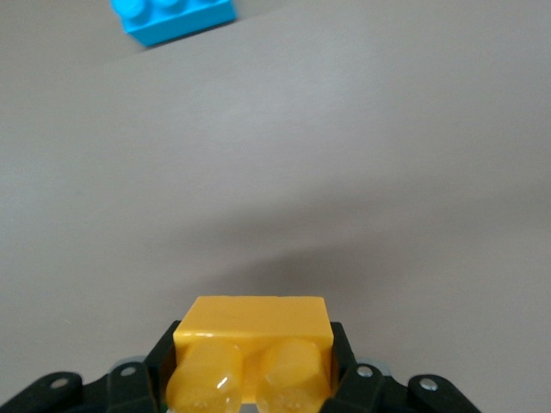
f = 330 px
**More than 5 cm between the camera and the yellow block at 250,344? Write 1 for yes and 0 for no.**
1

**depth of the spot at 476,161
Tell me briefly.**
Approximately 33.3 cm.

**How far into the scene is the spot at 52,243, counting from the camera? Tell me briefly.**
34.8 cm.

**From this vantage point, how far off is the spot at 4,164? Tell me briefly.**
Maybe 33.5 cm.

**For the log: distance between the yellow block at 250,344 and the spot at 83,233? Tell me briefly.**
Just about 29.5 cm.

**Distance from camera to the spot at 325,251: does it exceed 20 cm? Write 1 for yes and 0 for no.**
1

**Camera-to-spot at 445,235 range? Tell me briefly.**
Roughly 34.6 cm from the viewpoint.

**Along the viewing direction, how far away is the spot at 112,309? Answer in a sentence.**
The spot at 112,309 sits about 36.0 cm away.

